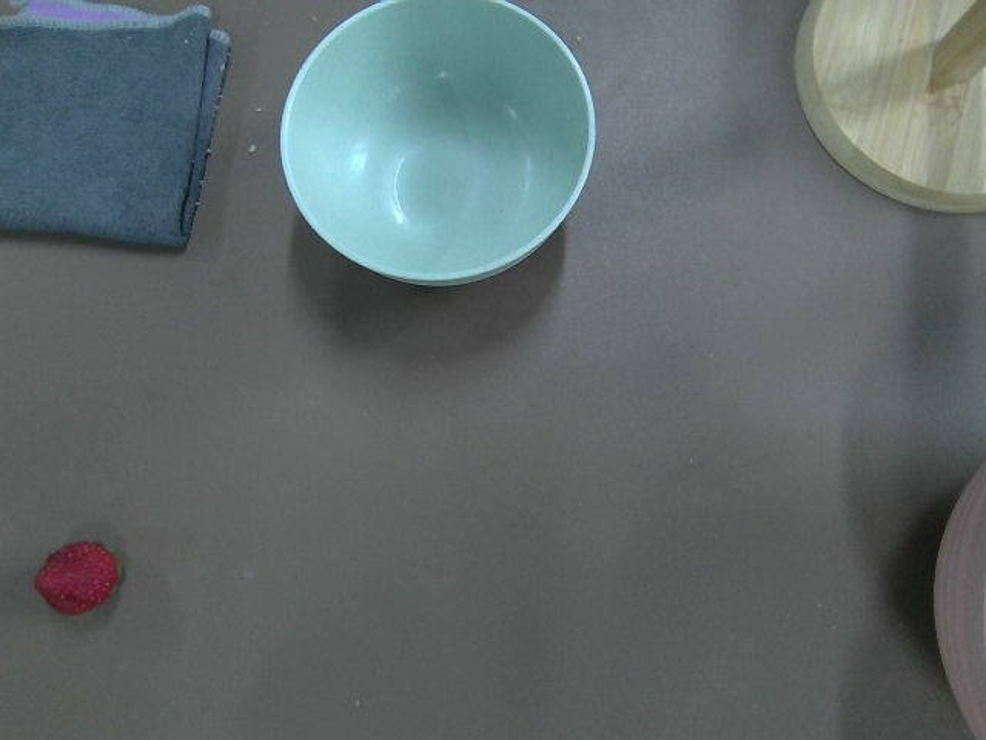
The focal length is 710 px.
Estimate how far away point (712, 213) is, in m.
0.351
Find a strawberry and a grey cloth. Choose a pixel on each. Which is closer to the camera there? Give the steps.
Strawberry: at (77, 578), depth: about 30.2 cm
Grey cloth: at (108, 100), depth: about 36.4 cm
Compare the depths: 30.2 < 36.4
Closer to the camera: strawberry
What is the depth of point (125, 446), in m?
0.342
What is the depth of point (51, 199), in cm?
35.1
